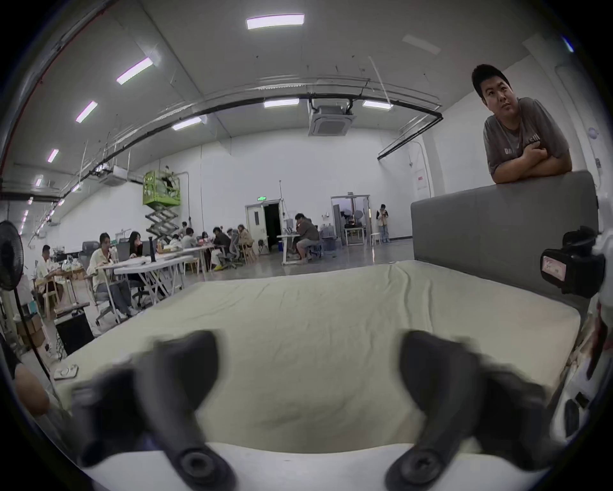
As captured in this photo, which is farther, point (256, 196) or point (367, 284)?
point (256, 196)

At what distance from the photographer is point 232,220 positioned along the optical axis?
22.771ft

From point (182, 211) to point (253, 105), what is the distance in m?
5.215

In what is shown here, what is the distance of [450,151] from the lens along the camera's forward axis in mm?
5134

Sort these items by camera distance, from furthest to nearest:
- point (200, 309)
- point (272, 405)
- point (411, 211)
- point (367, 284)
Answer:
point (411, 211), point (367, 284), point (200, 309), point (272, 405)

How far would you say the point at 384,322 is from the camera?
0.575 meters

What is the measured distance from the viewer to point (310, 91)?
13.809 ft

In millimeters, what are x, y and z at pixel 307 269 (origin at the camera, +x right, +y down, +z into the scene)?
(21, 504, 3884)

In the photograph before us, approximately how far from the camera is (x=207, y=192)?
6.734 metres

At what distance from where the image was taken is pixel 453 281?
782 mm

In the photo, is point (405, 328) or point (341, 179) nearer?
point (405, 328)

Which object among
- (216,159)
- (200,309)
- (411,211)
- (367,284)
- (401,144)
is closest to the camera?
(200,309)

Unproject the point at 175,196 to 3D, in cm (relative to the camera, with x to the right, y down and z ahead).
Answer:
(-561.1, -212.8, 629.5)

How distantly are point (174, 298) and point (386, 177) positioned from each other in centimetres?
837.1

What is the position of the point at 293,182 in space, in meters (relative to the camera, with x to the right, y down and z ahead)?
(-0.538, -2.570, 7.032)

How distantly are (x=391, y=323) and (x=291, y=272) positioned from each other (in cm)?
325.9

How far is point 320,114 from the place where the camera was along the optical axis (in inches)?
129.17

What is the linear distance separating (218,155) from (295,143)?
335.7cm

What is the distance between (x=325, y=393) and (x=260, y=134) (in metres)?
8.471

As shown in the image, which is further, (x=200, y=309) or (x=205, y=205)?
(x=205, y=205)

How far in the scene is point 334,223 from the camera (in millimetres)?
7242

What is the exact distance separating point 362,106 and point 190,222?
328.72 inches

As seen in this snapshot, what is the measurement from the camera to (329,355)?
1.475 ft
